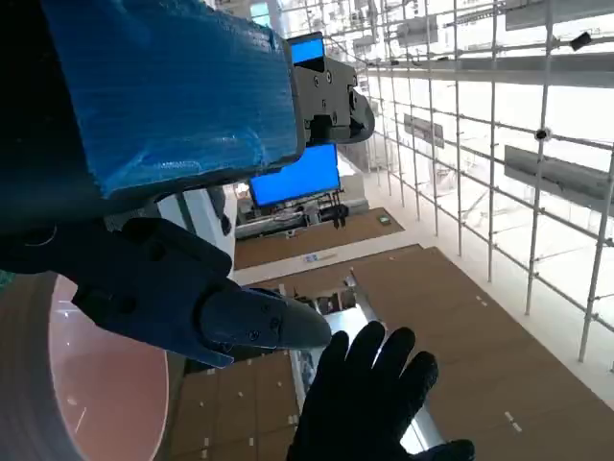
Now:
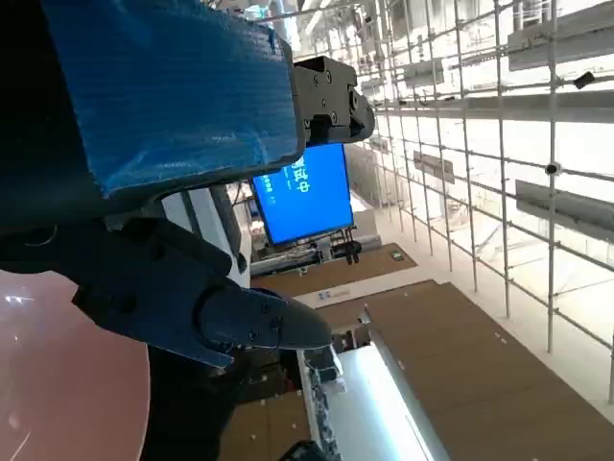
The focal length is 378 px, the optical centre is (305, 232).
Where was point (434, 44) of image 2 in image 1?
[429, 1]
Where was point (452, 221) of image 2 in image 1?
[440, 186]
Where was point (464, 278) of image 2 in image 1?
[449, 242]
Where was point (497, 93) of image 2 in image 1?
[491, 54]
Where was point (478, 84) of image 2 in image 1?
[473, 43]
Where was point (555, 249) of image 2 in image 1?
[540, 215]
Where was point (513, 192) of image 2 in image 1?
[502, 158]
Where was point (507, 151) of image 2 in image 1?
[498, 115]
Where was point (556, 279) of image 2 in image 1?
[538, 244]
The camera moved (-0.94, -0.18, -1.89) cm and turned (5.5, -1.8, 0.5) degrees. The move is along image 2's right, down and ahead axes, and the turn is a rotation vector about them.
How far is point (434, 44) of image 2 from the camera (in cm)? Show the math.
In image 1: (429, 1)
Lens distortion: small
Without the rotation = (429, 1) rotated by (-5.5, 1.8, -0.5) degrees = (434, 45)
Disparity in y = 45 − 44 = 1 px, too small to triangulate
Estimated depth ≈ 399.3 cm
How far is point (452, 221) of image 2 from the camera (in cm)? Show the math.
In image 1: (440, 186)
Lens distortion: small
Without the rotation = (440, 186) rotated by (-5.5, 1.8, -0.5) degrees = (452, 221)
Disparity in x = 452 − 452 = 0 px, too small to triangulate
Estimated depth ≈ 461.4 cm
